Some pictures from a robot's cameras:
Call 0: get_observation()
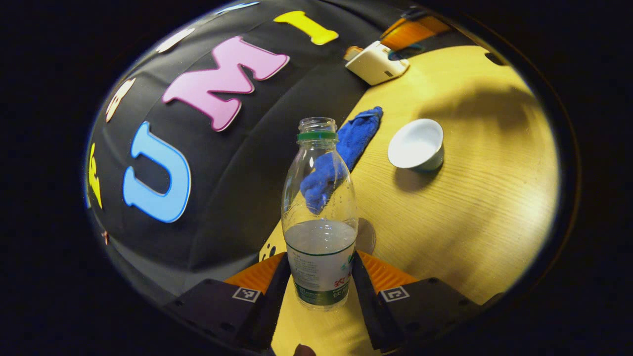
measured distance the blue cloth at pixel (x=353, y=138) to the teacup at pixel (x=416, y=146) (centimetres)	18.7
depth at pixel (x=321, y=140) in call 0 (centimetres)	9.6
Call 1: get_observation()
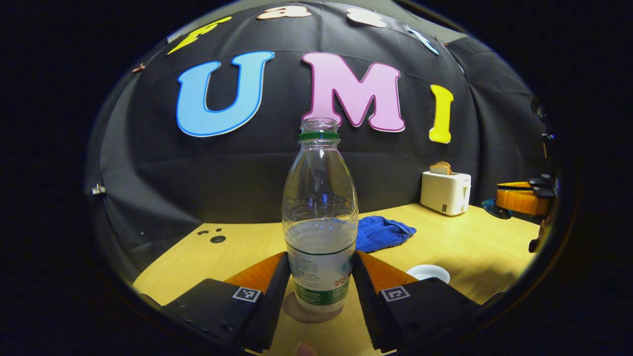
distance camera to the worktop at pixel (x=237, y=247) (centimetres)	34.9
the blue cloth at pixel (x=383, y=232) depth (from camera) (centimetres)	34.9
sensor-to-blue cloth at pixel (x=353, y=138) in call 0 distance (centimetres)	36.4
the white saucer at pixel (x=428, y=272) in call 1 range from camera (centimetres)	17.3
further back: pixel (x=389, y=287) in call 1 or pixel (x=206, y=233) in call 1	pixel (x=206, y=233) in call 1
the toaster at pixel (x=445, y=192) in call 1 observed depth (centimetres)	44.0
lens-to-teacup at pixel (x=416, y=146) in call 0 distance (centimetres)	19.7
